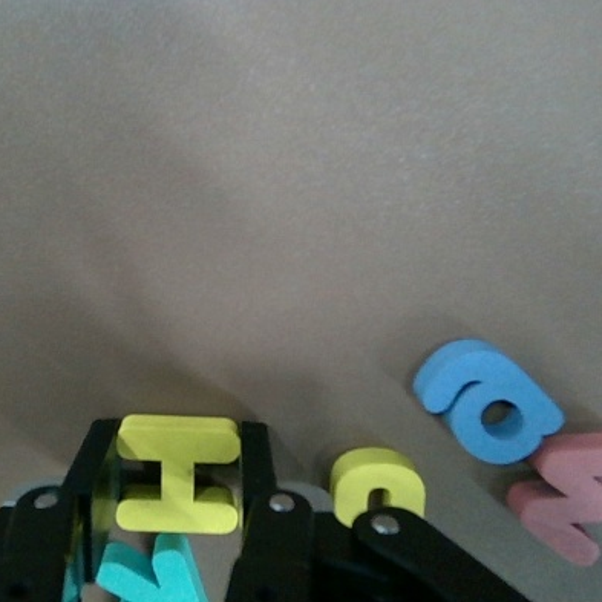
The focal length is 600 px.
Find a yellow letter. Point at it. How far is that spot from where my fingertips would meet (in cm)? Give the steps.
Where the fingertips would meet: pixel (178, 474), depth ≈ 16.4 cm
Yellow letter: pixel (183, 507), depth ≈ 15.2 cm
Ahead = object depth - fingertip depth = 15.2 - 16.4 = -1.2 cm
Right of the fingertips ≈ 0.2 cm
Down from the fingertips ≈ 0.4 cm
Distance = sqrt(ahead^2 + right^2 + down^2) = sqrt((-1.2)^2 + 0.2^2 + 0.4^2) = 1.3 cm
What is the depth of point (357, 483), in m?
0.15
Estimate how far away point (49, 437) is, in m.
0.16
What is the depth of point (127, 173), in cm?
14.3
